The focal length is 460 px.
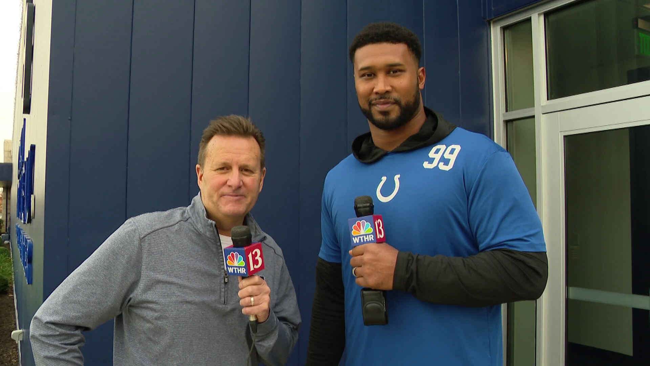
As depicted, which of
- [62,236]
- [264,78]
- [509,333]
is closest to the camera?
[62,236]

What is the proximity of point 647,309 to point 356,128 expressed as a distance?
6.82ft

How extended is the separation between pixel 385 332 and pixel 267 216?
138 cm

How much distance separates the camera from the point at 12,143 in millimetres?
18484

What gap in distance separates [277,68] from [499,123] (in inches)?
76.7

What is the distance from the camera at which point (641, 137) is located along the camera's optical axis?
2811mm

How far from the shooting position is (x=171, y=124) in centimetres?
247

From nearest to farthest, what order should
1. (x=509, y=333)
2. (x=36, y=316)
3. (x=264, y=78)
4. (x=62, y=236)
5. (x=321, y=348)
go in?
1. (x=36, y=316)
2. (x=321, y=348)
3. (x=62, y=236)
4. (x=264, y=78)
5. (x=509, y=333)

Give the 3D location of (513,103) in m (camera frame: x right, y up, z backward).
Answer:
(1.52, 0.64, -3.69)

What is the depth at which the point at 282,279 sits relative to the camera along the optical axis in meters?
1.69

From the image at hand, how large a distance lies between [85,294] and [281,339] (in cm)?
61

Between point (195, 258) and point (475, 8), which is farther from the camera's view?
point (475, 8)

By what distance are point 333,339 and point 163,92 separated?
1582 mm

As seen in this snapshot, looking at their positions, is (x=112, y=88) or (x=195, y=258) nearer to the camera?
(x=195, y=258)

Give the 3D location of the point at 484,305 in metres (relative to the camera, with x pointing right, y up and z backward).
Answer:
(0.47, -0.36, -1.34)

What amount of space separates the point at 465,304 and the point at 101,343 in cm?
176

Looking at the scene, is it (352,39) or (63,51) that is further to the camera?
(352,39)

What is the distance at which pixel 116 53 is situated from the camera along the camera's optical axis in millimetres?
2330

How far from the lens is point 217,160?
1.49 m

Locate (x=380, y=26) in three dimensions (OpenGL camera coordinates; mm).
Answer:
(191, 539, -1581)

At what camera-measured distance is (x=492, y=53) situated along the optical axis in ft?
12.3

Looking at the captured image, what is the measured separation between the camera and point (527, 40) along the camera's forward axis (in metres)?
3.61

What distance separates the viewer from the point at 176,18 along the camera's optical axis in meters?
2.51
